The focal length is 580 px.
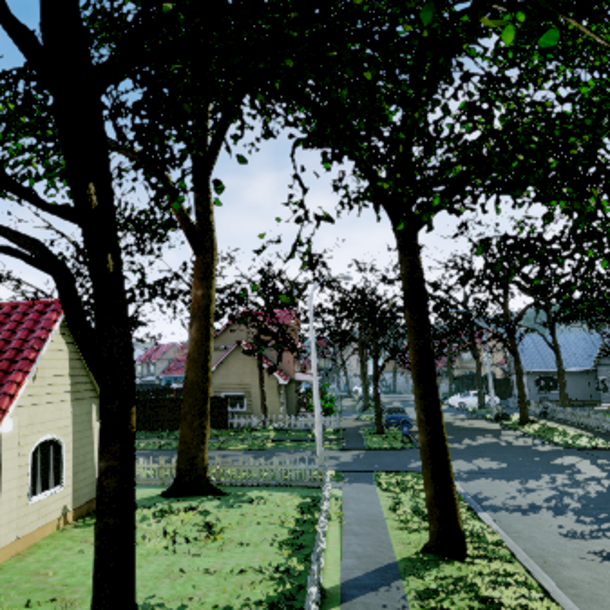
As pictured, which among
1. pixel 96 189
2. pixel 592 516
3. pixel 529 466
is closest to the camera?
pixel 96 189

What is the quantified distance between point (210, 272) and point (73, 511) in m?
9.70

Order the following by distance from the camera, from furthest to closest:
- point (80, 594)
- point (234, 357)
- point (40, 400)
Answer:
point (234, 357) → point (40, 400) → point (80, 594)

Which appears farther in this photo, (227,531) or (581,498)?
(581,498)

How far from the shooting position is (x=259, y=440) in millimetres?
36712

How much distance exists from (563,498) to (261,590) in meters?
13.4

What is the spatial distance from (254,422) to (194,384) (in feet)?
71.0

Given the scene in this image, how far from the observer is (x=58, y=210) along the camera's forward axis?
586cm

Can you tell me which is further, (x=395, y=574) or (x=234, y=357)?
(x=234, y=357)

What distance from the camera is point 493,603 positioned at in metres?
12.2

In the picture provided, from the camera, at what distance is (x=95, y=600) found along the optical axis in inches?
217

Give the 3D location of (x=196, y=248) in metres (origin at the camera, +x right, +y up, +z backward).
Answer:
(-4.39, 2.21, -22.23)

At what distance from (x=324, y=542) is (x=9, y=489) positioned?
7961mm

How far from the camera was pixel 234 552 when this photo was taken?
47.1 ft

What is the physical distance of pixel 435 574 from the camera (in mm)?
13667

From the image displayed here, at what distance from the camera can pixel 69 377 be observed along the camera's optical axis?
17.1 meters

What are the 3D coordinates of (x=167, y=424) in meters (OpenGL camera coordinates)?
(-10.51, -8.87, -42.53)

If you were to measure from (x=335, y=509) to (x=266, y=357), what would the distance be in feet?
106

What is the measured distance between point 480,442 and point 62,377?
26.2 m

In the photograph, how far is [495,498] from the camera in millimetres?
21549

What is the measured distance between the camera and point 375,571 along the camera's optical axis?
13.7 m

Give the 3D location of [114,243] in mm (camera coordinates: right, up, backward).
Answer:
(-2162, 691, -6208)

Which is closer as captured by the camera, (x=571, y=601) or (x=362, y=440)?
(x=571, y=601)
